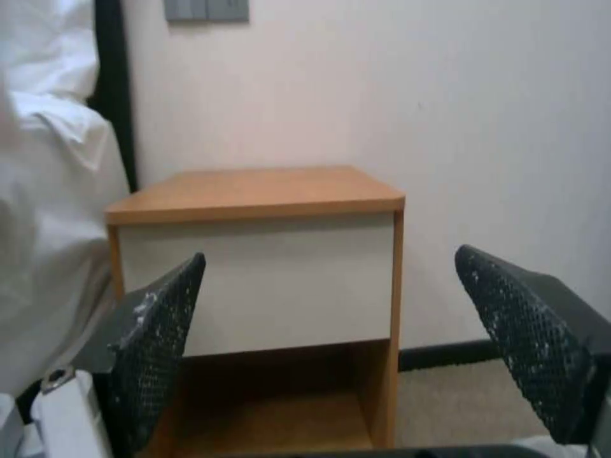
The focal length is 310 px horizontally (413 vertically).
**Which is further off, the spot at [301, 245] or the spot at [305, 96]?**
spot at [305, 96]

**Work out how far the spot at [532, 244] is from the camera's viewpoint. Measure in metres. Round it. Just the number.**
0.84

**The spot at [306, 299] or the spot at [223, 388], farther from camera?**
spot at [223, 388]

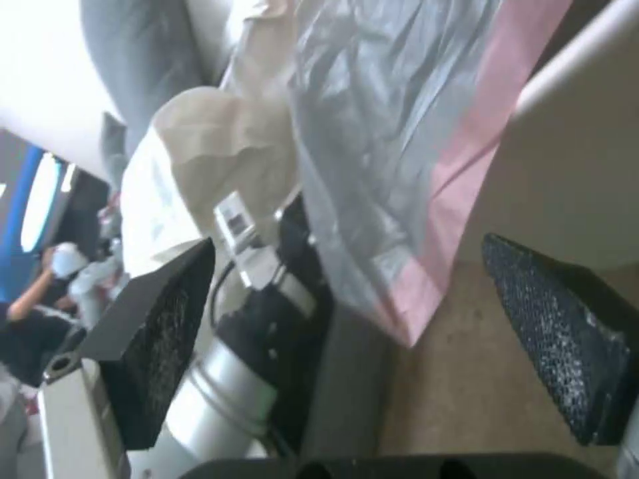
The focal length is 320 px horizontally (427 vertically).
**Which is further off, the spot at [178, 153] or the spot at [134, 92]?**
spot at [134, 92]

**Work out how far the spot at [378, 398] is from the camera's viewpoint. Measure in metres. Round it. Just the number.**
0.62

**The spot at [202, 221] or the spot at [263, 101], farther from camera?**
spot at [263, 101]

